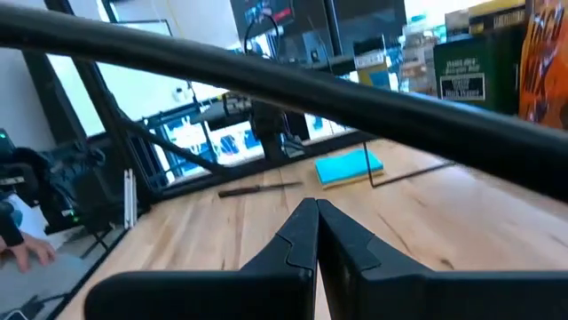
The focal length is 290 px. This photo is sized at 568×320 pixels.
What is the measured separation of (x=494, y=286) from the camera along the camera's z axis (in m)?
0.04

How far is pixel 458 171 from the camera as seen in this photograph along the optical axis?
499 millimetres

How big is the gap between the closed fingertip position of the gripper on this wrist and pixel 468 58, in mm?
233

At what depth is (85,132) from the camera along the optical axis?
84.16 inches

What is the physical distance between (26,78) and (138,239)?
7.462 feet

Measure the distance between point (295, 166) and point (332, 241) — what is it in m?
0.67

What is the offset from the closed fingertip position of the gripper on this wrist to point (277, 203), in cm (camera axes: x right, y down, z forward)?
(-3.1, 6.4, 46.6)

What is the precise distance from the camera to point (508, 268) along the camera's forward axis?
29.0 cm

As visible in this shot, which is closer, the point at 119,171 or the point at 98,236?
the point at 98,236

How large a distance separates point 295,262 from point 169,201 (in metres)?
0.78

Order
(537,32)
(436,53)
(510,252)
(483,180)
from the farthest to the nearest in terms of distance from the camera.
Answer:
(483,180) → (510,252) → (436,53) → (537,32)

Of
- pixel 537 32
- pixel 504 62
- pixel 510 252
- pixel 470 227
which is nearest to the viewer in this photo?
pixel 537 32

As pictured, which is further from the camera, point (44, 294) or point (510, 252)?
point (44, 294)

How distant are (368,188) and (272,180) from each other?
251 millimetres

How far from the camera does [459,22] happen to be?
0.40 meters

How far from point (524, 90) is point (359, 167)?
14.71 inches

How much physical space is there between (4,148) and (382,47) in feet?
2.87

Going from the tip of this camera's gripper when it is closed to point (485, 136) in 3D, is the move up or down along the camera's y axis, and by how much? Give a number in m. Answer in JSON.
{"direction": "up", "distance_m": 0.022}

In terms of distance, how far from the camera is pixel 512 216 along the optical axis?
35.9cm

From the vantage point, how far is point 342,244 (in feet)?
0.23

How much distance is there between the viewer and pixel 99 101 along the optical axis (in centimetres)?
68.1

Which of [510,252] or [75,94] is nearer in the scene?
[510,252]

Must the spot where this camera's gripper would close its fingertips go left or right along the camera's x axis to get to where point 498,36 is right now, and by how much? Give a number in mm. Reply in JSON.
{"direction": "right", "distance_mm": 162}

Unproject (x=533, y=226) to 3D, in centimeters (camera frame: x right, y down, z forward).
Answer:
(28.8, 7.6, 33.4)

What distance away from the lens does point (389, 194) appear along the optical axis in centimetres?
49.1

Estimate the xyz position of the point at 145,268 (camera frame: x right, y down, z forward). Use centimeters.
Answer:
(-23.8, 17.9, 47.7)

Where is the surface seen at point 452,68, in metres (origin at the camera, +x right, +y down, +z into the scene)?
(0.154, -0.088, 0.267)
